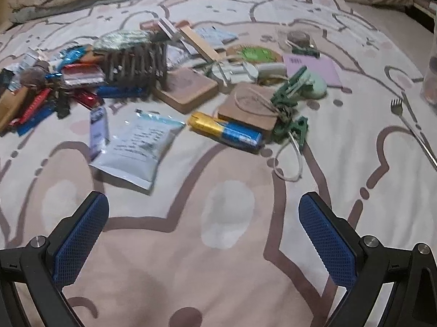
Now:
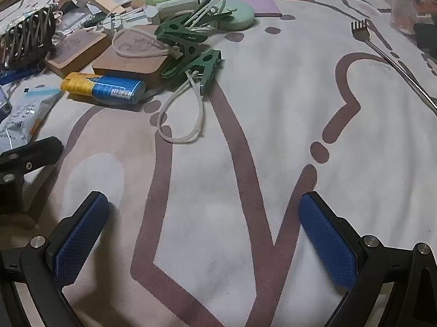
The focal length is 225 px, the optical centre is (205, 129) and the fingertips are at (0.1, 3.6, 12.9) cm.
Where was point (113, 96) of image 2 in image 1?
[241, 141]
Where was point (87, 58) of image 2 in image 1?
[201, 99]
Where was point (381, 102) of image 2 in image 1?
[402, 166]
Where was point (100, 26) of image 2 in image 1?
[207, 71]
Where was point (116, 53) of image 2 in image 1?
[236, 106]
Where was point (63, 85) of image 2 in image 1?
[190, 121]
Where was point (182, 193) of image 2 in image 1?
[293, 211]
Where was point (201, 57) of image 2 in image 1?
[296, 121]
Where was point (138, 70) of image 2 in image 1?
[258, 125]
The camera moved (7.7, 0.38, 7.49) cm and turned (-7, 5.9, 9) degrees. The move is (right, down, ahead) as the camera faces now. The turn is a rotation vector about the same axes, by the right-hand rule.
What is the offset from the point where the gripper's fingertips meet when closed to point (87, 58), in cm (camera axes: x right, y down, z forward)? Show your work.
Same point in image 1: (201, 99)
Lens distortion: too large to triangulate
Depth by eye ≈ 19.3 cm
Right of the camera ≈ -11.6 cm
Down from the camera ≈ -7.0 cm
From the fingertips = (right, down, depth) - fingertips = (-11.6, -7.0, 19.3) - (0.1, 3.6, 12.9) = (-11.7, -10.6, 6.4) cm
Between the fingers? no
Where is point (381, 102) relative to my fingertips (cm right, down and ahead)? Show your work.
Same point in image 1: (402, 166)
Lens distortion: too large to triangulate
Depth by eye ≈ 14.0 cm
Right of the camera ≈ 14.3 cm
Down from the camera ≈ -2.2 cm
From the fingertips = (right, down, depth) - fingertips = (14.3, -2.2, 14.0) - (0.1, 3.6, 12.9) = (14.2, -5.8, 1.1) cm
Between the fingers? no
